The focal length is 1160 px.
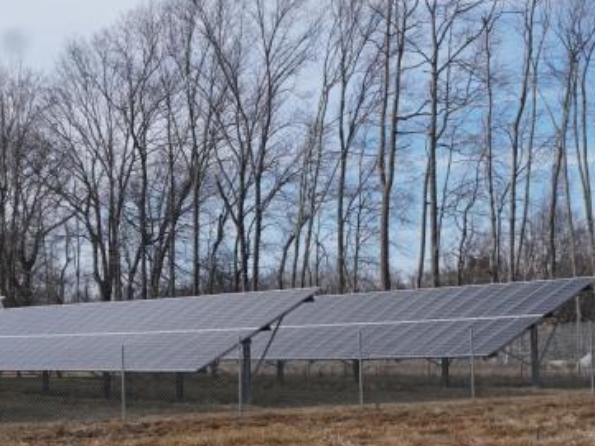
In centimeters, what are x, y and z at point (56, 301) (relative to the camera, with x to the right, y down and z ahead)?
(-1180, 388, 5606)

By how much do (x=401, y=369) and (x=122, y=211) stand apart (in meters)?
18.1

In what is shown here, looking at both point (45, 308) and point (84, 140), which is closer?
point (45, 308)

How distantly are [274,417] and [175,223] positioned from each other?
102ft

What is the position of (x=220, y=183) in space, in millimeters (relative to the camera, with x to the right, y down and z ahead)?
(-3397, -1728, 50786)

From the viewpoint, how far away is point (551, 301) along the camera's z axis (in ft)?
90.9

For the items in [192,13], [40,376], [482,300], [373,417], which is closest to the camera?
[373,417]

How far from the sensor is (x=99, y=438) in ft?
56.5

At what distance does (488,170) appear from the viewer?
50.1 meters

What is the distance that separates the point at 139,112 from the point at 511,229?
1646 cm

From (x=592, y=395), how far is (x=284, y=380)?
1071 cm

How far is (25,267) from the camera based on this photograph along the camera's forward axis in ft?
171

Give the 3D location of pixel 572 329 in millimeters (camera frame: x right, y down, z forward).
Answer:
(8614, 3433, 38457)

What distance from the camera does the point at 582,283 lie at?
2812 cm

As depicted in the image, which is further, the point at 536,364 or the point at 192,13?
the point at 192,13

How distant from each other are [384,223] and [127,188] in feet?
43.8

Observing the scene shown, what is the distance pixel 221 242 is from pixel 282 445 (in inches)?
1449

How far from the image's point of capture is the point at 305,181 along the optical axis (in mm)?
50025

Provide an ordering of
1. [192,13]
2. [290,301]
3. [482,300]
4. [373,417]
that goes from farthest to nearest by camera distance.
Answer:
[192,13] → [482,300] → [290,301] → [373,417]

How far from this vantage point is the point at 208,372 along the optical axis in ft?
115

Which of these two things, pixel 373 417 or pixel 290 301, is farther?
pixel 290 301

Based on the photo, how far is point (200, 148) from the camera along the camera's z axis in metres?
50.2

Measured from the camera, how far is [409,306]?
31.3 m
